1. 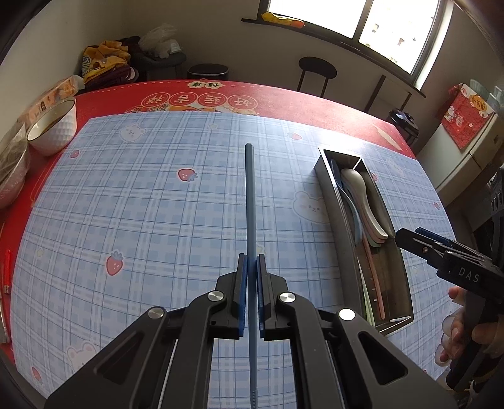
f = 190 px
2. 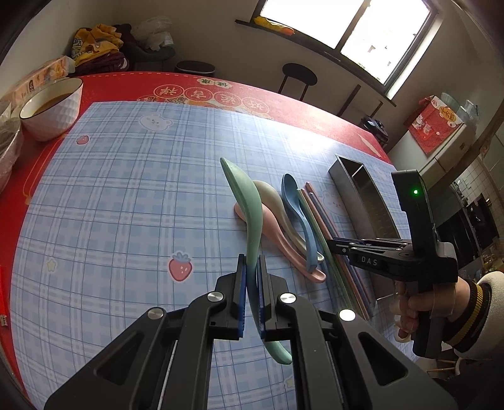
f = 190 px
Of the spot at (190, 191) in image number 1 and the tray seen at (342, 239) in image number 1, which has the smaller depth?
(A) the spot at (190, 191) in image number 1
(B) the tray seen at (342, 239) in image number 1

B

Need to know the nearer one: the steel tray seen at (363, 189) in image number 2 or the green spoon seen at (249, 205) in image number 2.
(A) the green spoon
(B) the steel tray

A

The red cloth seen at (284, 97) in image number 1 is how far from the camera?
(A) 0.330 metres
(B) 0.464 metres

B

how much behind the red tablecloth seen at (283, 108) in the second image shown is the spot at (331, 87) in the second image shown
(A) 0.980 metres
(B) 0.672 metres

B

